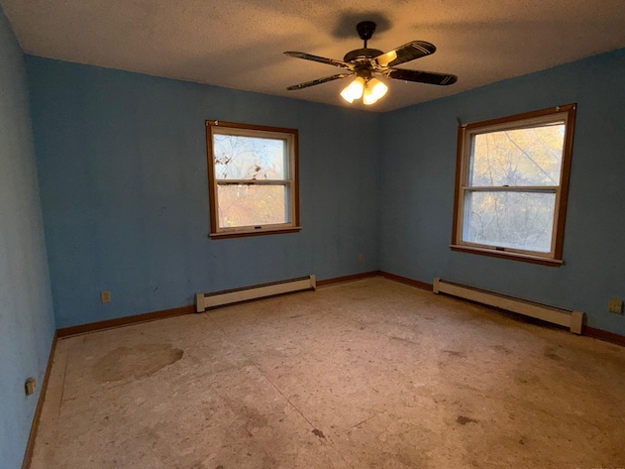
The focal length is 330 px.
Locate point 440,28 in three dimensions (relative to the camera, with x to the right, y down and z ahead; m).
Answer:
(0.88, -1.42, 2.29)

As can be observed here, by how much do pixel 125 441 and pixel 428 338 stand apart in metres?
2.36

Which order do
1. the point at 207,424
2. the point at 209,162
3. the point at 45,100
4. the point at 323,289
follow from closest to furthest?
the point at 207,424 < the point at 45,100 < the point at 209,162 < the point at 323,289

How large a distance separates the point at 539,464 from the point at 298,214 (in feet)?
10.6

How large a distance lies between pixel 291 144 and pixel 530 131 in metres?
2.57

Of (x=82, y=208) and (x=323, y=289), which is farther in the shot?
(x=323, y=289)

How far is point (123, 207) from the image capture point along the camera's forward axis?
3163mm

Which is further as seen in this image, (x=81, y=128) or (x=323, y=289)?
(x=323, y=289)

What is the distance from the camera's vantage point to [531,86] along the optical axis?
3211 millimetres

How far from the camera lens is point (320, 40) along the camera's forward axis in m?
2.45

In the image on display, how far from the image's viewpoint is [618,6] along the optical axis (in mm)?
2009

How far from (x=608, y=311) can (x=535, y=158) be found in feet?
5.05

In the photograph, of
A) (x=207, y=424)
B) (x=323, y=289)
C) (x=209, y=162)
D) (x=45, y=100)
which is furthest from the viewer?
(x=323, y=289)

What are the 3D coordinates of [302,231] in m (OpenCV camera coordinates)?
(-0.13, -0.04, 4.31)

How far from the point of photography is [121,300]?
3225mm

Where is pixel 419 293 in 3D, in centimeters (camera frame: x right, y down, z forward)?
(137, 76, 424)

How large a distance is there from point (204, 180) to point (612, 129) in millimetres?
3754

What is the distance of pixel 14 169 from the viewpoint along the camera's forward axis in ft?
6.43

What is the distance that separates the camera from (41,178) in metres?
2.78

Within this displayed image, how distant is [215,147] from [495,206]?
3184mm

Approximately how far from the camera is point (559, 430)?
1805 millimetres

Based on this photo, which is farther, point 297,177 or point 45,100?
point 297,177

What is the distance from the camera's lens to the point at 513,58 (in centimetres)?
282
